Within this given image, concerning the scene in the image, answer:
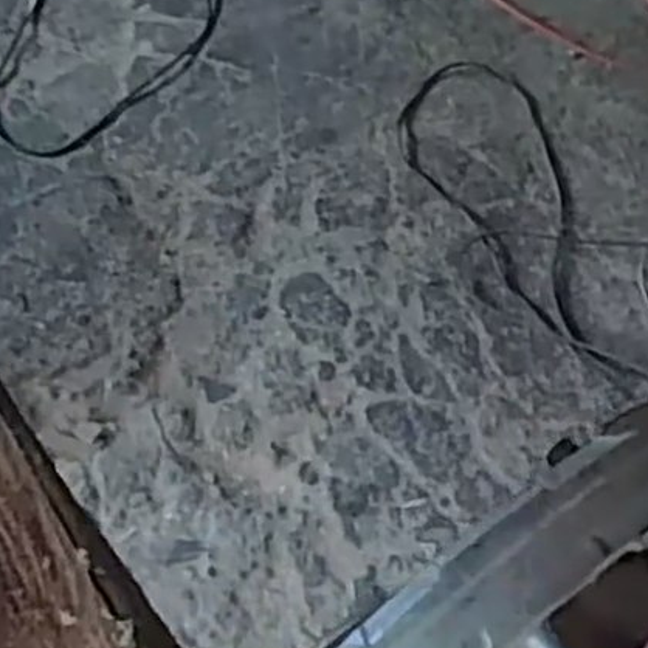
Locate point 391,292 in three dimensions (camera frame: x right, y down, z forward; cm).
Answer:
(9.2, -4.4, 141.3)

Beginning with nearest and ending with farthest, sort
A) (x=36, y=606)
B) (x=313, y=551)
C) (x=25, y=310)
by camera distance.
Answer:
(x=36, y=606) → (x=313, y=551) → (x=25, y=310)

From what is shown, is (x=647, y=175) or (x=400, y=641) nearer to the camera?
(x=400, y=641)

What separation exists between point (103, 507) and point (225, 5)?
0.84 metres

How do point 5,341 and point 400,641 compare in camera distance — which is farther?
point 5,341

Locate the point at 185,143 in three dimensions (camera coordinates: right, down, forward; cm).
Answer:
(-20.9, -27.1, 153.1)

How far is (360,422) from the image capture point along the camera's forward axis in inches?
51.83

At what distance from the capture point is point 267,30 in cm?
160.3

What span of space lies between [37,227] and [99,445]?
0.33 m

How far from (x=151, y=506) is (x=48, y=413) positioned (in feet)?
0.60

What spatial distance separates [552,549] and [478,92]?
51.16 inches

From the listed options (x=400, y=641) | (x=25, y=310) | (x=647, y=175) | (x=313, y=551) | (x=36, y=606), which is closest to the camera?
(x=400, y=641)

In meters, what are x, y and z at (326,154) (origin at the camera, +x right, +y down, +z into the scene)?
(0.003, -0.250, 1.505)

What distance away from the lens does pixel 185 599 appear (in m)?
1.21

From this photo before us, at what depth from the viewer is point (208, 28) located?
1.63 meters

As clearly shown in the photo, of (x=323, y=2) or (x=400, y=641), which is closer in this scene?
(x=400, y=641)

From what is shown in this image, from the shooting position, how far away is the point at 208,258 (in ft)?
4.74

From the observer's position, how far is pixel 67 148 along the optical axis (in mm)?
1513

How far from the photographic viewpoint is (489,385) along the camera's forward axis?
1.34 meters

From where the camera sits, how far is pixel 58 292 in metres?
1.39

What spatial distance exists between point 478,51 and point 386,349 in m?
0.56

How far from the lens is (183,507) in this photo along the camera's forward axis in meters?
1.27

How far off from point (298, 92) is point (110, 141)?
0.963ft
